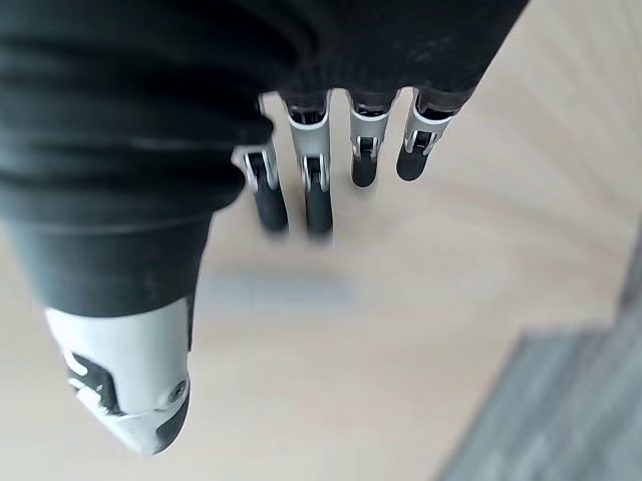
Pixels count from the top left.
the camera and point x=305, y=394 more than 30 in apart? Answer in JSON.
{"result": false}
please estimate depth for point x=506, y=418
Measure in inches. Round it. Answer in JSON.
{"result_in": 27}
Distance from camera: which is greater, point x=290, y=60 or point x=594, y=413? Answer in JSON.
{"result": "point x=594, y=413"}
